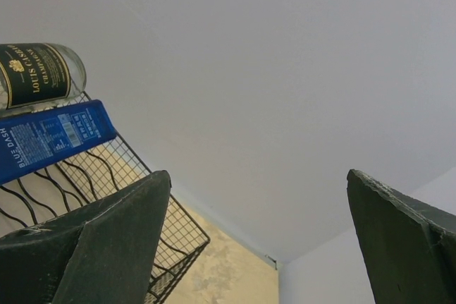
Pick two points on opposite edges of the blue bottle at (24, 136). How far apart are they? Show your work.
Real size ≈ 5.8 cm
Edges: (16, 116), (37, 169)
Apparent size = √((37 - 16)² + (169 - 116)²) = 57 px
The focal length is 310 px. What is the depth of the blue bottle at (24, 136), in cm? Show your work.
Depth = focal length · real size / apparent size = 310 · 5.8 / 57 = 31.5 cm
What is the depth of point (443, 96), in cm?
58.0
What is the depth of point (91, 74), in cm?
57.2
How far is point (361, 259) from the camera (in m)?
0.67
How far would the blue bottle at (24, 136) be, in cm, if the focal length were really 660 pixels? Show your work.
Depth = focal length · real size / apparent size = 660 · 5.8 / 57 = 67.2 cm
